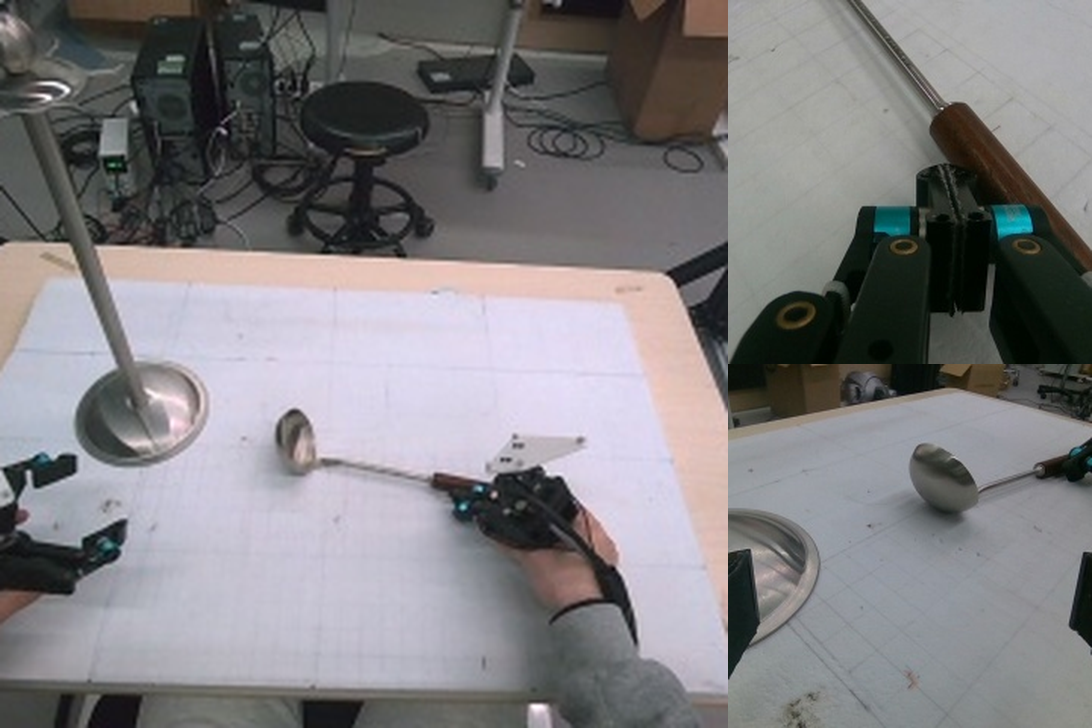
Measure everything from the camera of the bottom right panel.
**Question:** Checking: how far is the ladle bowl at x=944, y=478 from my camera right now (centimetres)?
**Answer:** 26.6cm

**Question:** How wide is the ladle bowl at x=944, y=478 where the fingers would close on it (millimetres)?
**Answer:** 67mm

